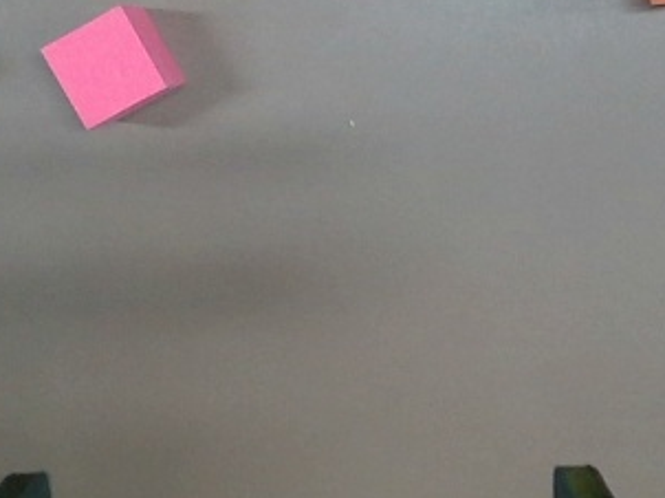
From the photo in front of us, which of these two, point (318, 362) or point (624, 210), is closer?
point (624, 210)

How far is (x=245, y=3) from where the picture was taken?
0.58 m

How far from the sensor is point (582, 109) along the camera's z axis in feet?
1.90

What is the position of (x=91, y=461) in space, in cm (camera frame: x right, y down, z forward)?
(-18.3, 16.0, 67.0)

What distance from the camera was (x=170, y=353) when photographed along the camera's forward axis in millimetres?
644

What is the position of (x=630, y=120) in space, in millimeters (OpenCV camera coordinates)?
(208, -90, 580)

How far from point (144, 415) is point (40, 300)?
4.52 inches

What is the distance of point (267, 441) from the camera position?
2.153 feet

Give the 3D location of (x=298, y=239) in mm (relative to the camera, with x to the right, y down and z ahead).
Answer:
(-24, -8, 616)

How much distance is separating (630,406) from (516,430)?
86mm

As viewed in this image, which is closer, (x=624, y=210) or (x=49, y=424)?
(x=624, y=210)

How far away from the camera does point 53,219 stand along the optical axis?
2.050 feet

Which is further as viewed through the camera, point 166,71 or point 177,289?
point 177,289

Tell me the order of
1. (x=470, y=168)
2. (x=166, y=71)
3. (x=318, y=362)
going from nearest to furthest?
1. (x=166, y=71)
2. (x=470, y=168)
3. (x=318, y=362)

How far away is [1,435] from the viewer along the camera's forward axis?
2.196 ft

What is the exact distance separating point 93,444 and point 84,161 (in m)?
0.22

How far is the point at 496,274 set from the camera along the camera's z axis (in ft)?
2.01

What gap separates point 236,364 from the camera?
2.109 ft

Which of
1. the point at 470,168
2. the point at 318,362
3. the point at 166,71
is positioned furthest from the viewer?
the point at 318,362

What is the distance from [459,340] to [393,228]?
3.80 inches

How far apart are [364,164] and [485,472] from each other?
25.0 centimetres

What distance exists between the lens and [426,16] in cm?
57.2

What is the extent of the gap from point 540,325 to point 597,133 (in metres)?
0.14
